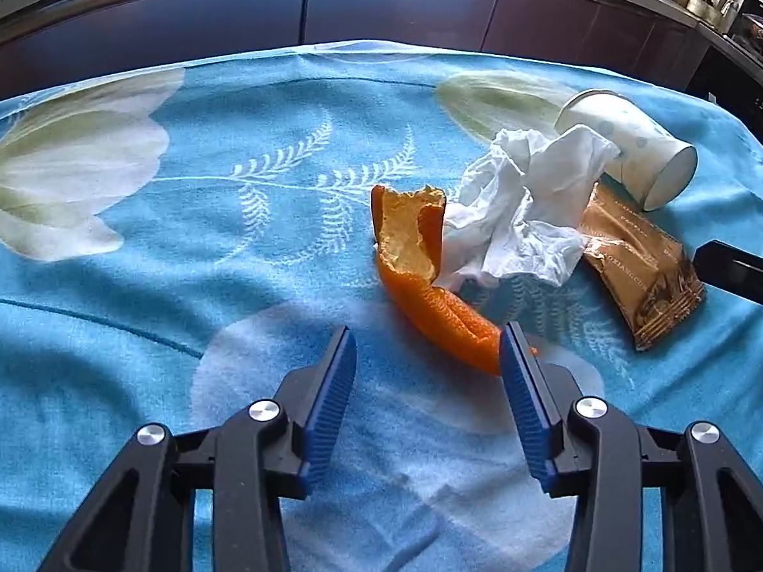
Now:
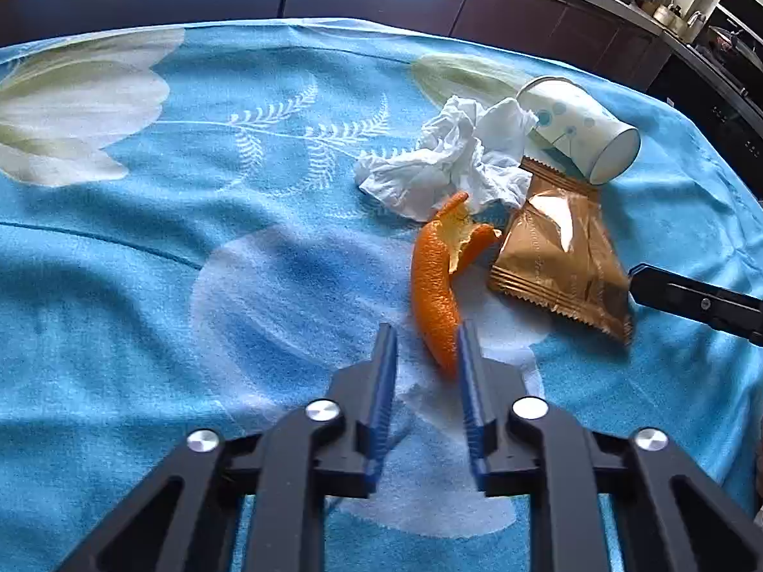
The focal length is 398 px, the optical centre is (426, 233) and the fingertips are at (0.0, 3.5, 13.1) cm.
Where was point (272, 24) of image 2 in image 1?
[280, 55]
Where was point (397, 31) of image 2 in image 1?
[420, 50]
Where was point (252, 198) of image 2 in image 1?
[256, 270]
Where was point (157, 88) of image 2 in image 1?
[156, 139]
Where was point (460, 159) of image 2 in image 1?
[500, 218]
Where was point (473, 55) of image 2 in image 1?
[506, 71]
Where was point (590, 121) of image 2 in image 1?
[642, 140]
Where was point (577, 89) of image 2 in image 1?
[624, 102]
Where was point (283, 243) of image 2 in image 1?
[291, 325]
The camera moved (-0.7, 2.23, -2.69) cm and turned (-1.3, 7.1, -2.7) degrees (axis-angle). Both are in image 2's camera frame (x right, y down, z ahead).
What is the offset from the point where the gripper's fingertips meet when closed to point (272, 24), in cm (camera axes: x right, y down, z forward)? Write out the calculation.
Match in image 1: (280, 55)
Lens distortion: too large to triangulate
Estimated depth ≈ 23.7 cm
Right of the camera ≈ -10.9 cm
Down from the camera ≈ -14.7 cm
From the fingertips = (right, down, depth) − fingertips = (-10.9, -14.7, 23.7) − (0.0, 3.5, 13.1) = (-10.9, -18.2, 10.6) cm
Is that point where the fingertips would close? no
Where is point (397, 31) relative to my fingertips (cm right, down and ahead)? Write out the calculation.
Match in image 1: (420, 50)
Lens distortion: too large to triangulate
Estimated depth ≈ 29.3 cm
Right of the camera ≈ -2.3 cm
Down from the camera ≈ -16.4 cm
From the fingertips = (right, down, depth) − fingertips = (-2.3, -16.4, 29.3) − (0.0, 3.5, 13.1) = (-2.3, -19.9, 16.2) cm
Is that point where the fingertips would close? no
